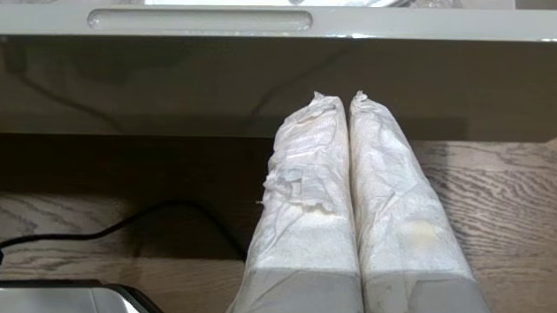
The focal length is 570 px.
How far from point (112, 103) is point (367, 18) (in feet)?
0.703

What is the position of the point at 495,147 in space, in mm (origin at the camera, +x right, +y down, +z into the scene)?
(341, -14, 892)

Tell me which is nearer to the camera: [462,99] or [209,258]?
[462,99]

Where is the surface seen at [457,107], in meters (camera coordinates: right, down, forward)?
(0.127, -0.035, 0.404)

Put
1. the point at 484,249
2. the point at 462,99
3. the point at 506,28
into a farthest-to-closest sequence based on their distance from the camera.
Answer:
the point at 484,249
the point at 462,99
the point at 506,28

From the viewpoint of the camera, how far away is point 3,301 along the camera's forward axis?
0.633 metres

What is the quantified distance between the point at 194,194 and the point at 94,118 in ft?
1.484

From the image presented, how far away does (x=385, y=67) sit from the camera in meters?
0.335

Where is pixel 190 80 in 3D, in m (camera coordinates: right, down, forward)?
(-0.057, -0.049, 0.371)

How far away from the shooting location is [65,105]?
435mm

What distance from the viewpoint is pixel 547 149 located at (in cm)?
88.4

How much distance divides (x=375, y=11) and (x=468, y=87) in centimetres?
10.2

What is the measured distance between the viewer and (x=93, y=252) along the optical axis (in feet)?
2.943

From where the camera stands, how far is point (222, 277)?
0.878m

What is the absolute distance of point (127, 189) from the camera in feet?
3.008

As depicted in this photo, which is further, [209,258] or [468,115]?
[209,258]

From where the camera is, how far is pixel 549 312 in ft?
2.735

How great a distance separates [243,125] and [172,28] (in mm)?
181

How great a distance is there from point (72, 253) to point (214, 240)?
0.725 feet

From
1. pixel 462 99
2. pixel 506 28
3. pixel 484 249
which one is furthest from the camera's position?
pixel 484 249

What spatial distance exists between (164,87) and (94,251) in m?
0.587

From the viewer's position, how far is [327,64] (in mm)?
333

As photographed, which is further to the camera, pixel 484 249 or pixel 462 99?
pixel 484 249
